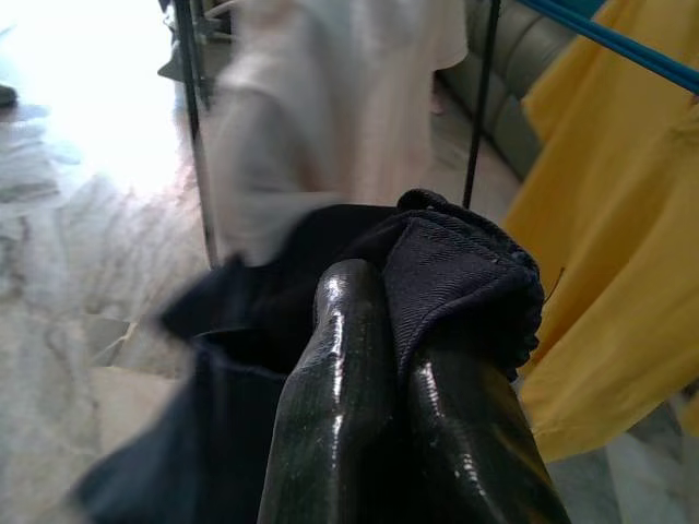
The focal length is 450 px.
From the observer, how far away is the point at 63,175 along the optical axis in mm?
1113

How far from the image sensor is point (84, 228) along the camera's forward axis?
3.321 ft

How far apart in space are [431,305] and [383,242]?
0.102 ft

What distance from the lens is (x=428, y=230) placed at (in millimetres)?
86

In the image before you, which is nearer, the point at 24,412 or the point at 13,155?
the point at 24,412

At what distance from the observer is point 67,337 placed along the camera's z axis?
2.760 ft

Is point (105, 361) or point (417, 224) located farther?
point (105, 361)

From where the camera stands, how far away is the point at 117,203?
1079 mm

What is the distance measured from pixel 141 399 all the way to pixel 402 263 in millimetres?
848

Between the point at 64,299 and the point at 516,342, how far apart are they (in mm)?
1022

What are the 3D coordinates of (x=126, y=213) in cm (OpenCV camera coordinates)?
(-54.8, -11.1, 106.2)

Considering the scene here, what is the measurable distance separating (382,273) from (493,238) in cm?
2.2

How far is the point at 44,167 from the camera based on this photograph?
1119 millimetres

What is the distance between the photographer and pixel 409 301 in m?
0.071

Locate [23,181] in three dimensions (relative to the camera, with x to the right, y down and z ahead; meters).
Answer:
(-0.808, -0.190, 1.077)

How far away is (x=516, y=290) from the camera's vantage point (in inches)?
2.74

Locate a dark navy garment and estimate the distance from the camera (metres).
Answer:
[465, 273], 0.070 metres

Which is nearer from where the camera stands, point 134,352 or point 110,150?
point 134,352
